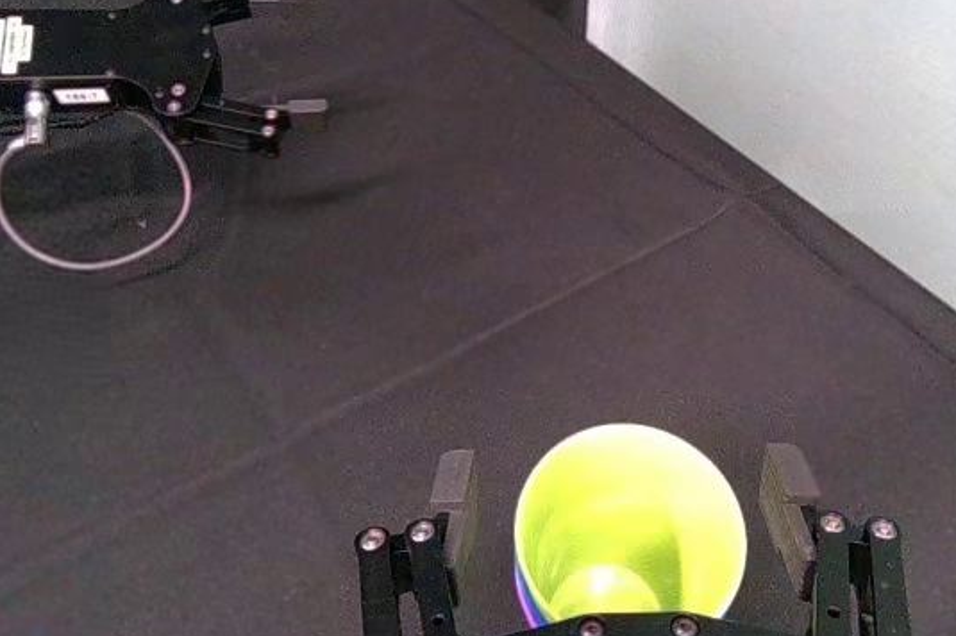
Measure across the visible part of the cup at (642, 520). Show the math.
Real size: about 6.6 cm
Opposite edges: (515, 524), (741, 517)
Apparent size = sqrt((741 - 515)^2 + (524 - 517)^2) = 226 px
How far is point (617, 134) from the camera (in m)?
0.503
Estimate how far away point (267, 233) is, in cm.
41.1
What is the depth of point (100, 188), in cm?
42.7
